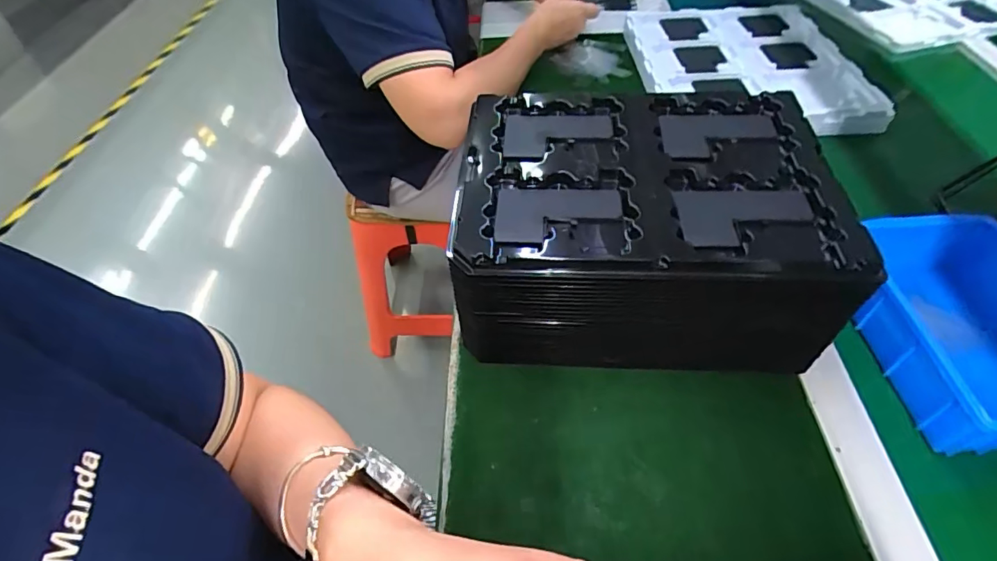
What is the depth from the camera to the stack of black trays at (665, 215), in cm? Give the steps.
Edge pixels: (448, 258), (883, 261)
Actual size parallel to the image plane ≈ 38.6 cm
Size in the image = √((883 - 448)² + (261 - 258)²) = 435 px
Focal length ≈ 500 px
Distance from the camera = focal length · actual size / size in the image = 500 · 38.6 / 435 = 44.4 cm
